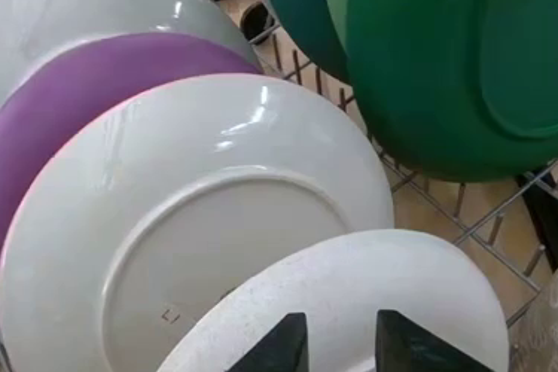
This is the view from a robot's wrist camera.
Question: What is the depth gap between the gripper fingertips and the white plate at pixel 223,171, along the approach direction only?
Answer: approximately 0.109 m

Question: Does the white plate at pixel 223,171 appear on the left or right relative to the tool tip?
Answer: left

